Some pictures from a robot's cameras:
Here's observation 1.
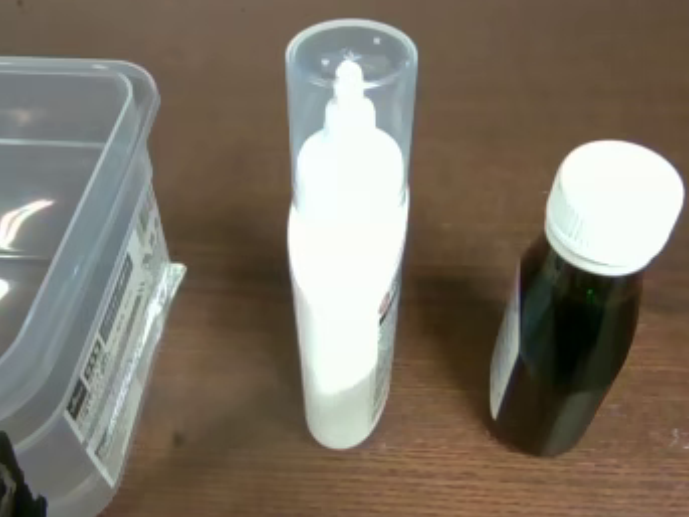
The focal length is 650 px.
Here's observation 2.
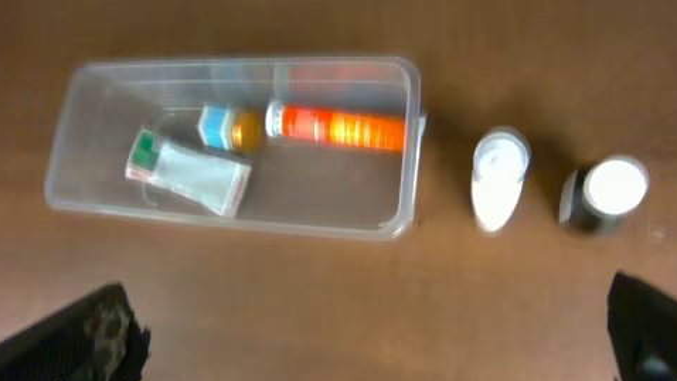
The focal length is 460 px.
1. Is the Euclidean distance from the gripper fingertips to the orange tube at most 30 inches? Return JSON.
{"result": true}
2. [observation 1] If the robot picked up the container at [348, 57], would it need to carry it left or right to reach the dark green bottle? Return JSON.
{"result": "right"}
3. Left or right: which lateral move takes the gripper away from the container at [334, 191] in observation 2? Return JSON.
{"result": "right"}
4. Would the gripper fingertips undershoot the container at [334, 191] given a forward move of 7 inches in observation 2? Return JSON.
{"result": true}
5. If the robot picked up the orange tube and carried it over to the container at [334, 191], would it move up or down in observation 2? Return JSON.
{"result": "down"}
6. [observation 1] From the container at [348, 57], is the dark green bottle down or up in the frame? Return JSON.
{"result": "down"}
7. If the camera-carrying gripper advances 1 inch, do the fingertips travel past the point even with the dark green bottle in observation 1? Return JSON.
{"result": false}
